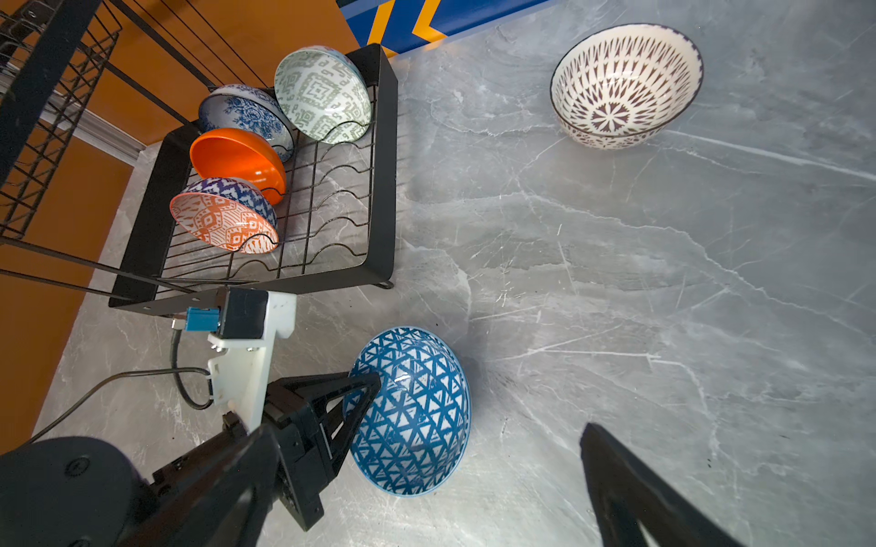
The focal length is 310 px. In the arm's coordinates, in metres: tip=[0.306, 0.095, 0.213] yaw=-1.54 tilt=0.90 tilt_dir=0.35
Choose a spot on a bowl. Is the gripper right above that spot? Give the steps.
Bowl: at (628, 78)
Spot straight below the gripper: (507, 409)
Error right in the image ≈ 0.147 m
Error up in the image ≈ 0.282 m
Image right, in the arm's axes = (cos(yaw), sin(yaw)) = (cos(-1.54), sin(-1.54)) = (0.031, -1.000)
Image up, in the arm's axes = (-sin(yaw), cos(yaw)) = (1.000, 0.031)
Move = error right × image right + error up × image up = 0.147 × (0.031, -1.000) + 0.282 × (1.000, 0.031) = (0.287, -0.138) m
New position = tip + move = (0.306, 0.095) + (0.287, -0.138) = (0.593, -0.043) m
Distance to move = √(0.287² + (-0.138)²) = 0.318 m
Lined up (within 0.02 m)? 0.318 ≥ 0.02, so no
